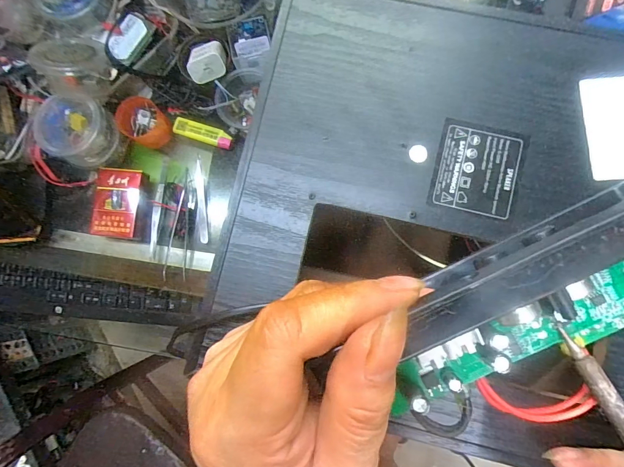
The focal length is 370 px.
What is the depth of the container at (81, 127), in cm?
43.5
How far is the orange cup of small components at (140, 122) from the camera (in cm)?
47.2
